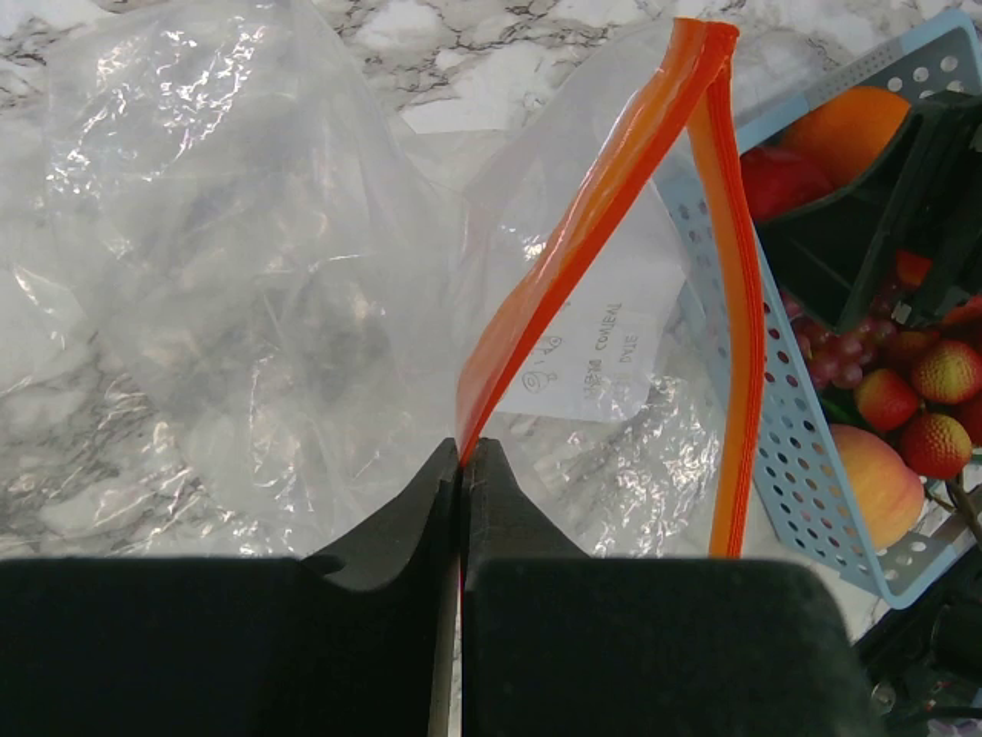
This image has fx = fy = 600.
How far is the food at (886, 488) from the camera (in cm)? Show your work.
True size: about 6.5 cm
Opposite edges: (865, 432), (904, 534)
Size in the image = sqrt((904 - 865)^2 + (534 - 432)^2) = 109 px
Depth = focal length * true size / size in the image = 600 * 6.5 / 109 = 35.8 cm
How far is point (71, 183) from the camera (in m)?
0.249
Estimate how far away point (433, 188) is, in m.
0.310
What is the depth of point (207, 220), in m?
0.270
